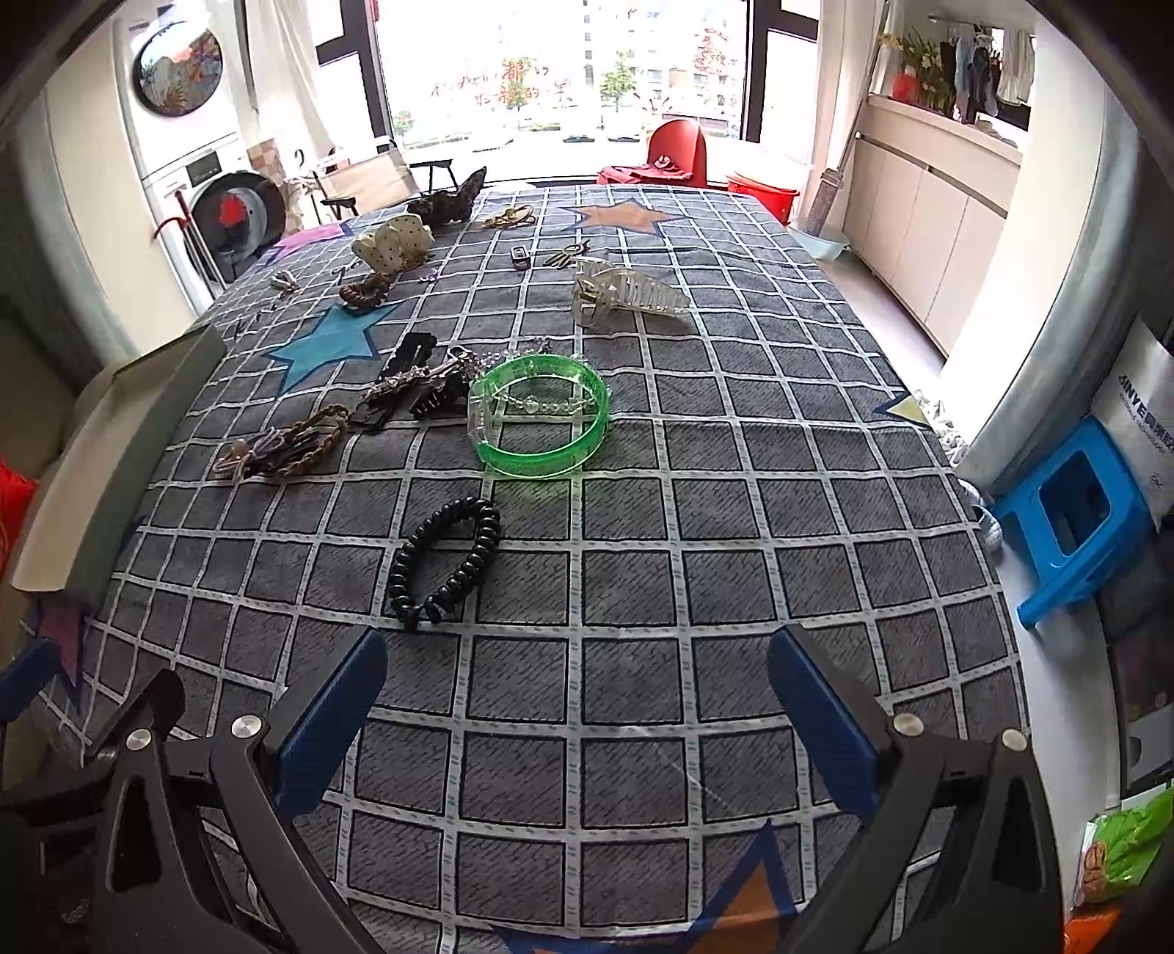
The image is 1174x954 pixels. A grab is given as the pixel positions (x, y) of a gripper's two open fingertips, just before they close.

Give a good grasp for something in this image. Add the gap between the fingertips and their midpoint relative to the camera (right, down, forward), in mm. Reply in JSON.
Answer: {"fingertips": [[390, 539], [505, 589]], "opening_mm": 62, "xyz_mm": [-56, 26, 188]}

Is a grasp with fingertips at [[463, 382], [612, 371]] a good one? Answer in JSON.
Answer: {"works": false, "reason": "slips"}

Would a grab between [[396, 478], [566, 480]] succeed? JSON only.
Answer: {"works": false, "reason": "slips"}

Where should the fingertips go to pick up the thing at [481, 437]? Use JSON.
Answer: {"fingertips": [[456, 431], [624, 407]]}

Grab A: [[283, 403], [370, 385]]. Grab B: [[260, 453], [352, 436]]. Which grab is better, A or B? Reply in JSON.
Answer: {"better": "B", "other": "misses"}

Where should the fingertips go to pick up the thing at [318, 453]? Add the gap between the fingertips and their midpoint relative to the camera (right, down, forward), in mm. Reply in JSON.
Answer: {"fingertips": [[263, 506], [270, 418]], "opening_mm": 80, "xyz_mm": [-189, -27, 230]}

